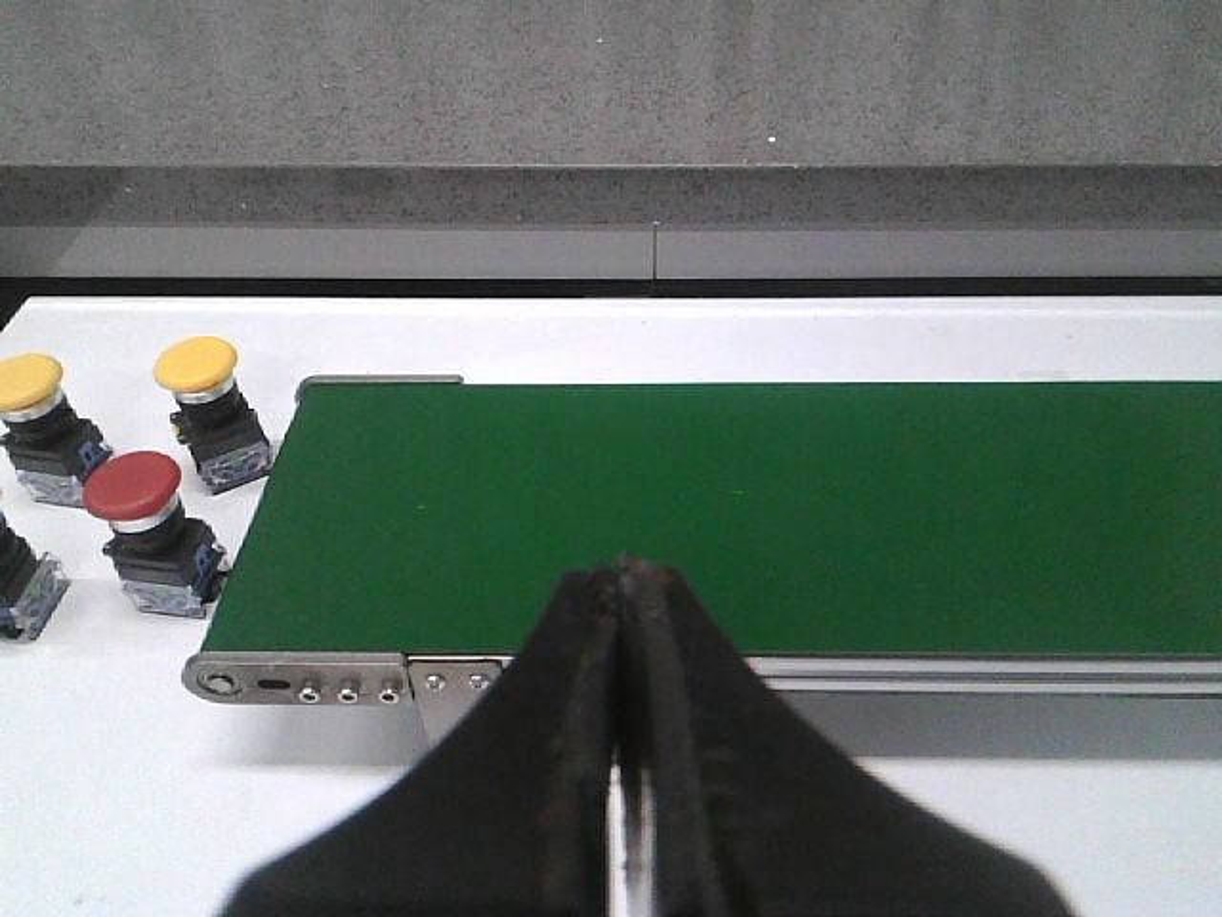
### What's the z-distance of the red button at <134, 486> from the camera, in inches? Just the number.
15.4

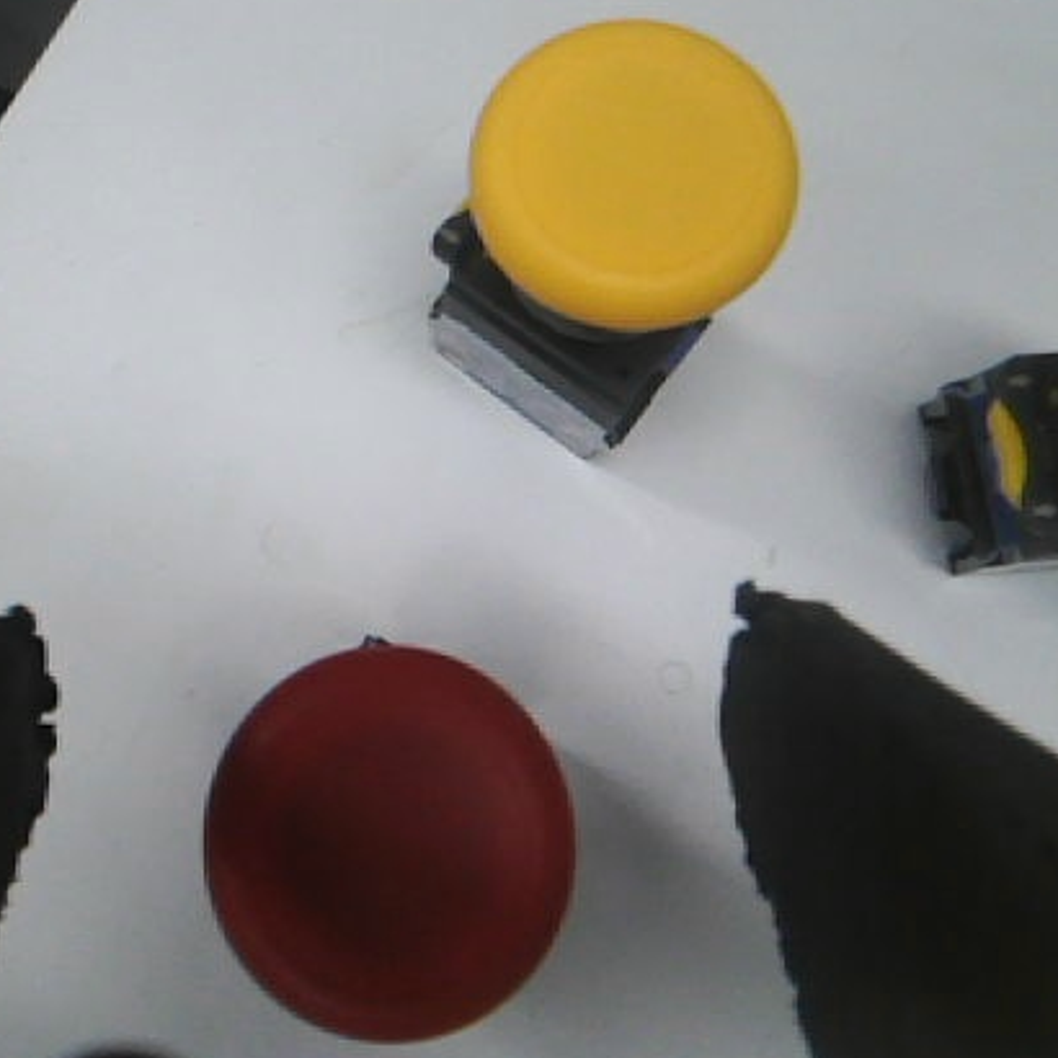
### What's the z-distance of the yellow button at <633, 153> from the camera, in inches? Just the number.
5.8

